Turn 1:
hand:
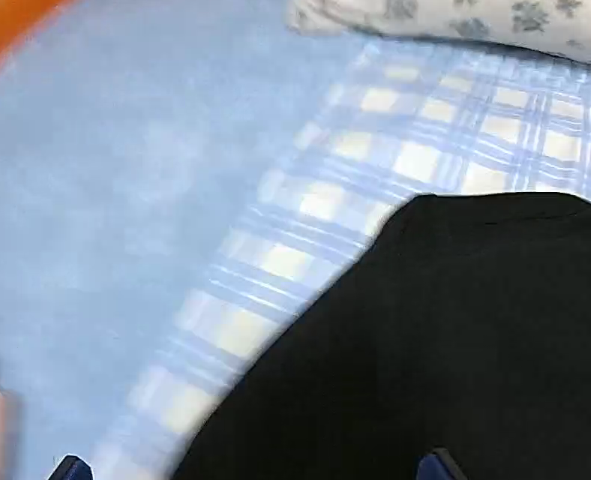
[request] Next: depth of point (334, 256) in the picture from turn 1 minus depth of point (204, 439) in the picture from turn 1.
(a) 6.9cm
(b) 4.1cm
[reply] (a) 6.9cm
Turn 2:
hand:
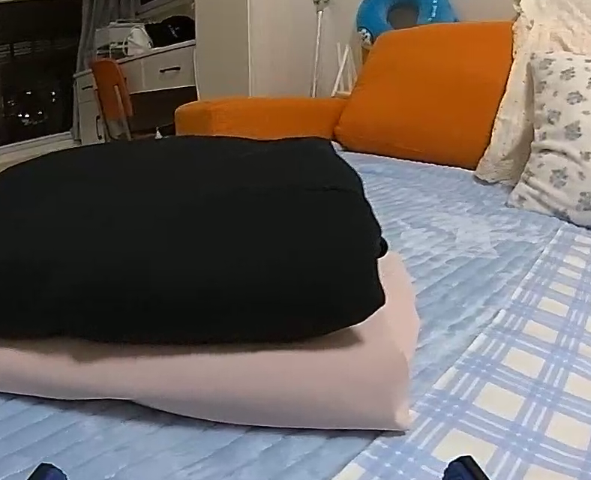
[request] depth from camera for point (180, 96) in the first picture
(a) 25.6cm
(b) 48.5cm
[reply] (b) 48.5cm
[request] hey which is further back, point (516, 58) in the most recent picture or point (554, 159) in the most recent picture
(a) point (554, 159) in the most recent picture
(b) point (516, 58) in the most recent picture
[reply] (b) point (516, 58) in the most recent picture
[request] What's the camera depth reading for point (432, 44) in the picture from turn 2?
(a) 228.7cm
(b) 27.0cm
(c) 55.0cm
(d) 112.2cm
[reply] (d) 112.2cm
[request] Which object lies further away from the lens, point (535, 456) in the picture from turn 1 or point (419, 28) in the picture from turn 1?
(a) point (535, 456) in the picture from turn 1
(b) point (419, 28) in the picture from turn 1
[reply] (b) point (419, 28) in the picture from turn 1
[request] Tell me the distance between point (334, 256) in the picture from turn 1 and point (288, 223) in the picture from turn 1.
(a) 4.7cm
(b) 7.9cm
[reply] (a) 4.7cm
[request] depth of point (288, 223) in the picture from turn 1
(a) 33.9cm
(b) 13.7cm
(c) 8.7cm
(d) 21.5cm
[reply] (a) 33.9cm
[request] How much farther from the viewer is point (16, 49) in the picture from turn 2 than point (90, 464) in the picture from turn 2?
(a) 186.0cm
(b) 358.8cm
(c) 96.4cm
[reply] (a) 186.0cm
